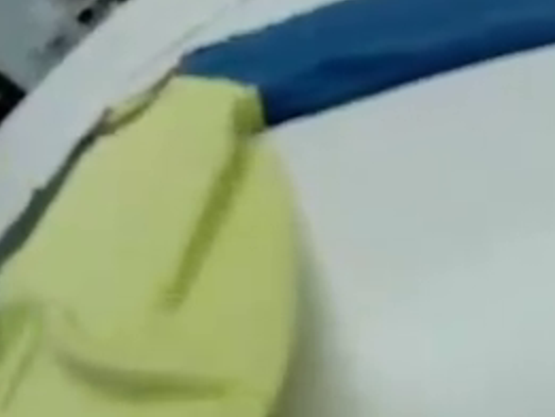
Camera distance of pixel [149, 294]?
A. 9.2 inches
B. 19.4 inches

A

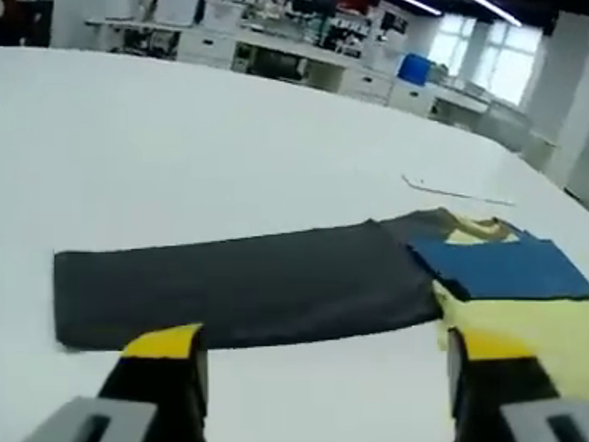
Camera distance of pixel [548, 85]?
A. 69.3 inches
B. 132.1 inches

B

